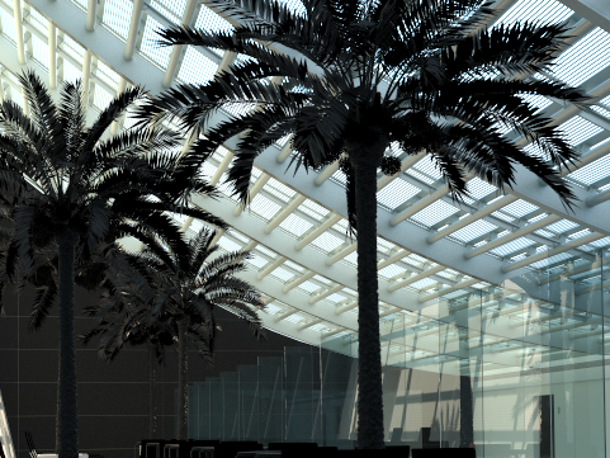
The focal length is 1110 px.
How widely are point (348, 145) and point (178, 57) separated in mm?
10478

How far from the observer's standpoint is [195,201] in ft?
100

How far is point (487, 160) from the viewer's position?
1456cm

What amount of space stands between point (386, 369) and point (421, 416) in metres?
0.98

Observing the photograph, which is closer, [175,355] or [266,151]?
[266,151]

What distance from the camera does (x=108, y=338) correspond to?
41.8m

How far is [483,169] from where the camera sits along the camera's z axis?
14.6m

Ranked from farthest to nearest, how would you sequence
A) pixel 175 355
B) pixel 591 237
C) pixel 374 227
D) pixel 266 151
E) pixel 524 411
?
pixel 175 355, pixel 266 151, pixel 591 237, pixel 374 227, pixel 524 411

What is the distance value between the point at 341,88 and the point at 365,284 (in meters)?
2.26

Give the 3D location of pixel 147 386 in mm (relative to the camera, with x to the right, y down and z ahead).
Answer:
(-5949, 5954, 41786)

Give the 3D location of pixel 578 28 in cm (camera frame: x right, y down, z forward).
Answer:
(348, -251, 1433)

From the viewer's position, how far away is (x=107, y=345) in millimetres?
37796

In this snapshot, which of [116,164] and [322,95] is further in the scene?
[116,164]

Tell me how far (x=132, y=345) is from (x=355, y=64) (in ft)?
87.5

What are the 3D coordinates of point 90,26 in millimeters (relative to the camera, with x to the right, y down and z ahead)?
(-4422, -4130, 24096)

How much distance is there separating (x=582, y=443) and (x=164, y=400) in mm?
33791

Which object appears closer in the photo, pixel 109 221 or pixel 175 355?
pixel 109 221

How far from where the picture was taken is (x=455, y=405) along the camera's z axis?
1203 cm

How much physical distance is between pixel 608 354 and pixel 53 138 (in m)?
10.3

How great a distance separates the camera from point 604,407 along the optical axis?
935cm

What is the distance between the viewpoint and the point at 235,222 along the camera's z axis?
30614 millimetres

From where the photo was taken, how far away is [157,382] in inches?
1649

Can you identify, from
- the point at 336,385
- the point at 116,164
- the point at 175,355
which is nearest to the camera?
the point at 116,164
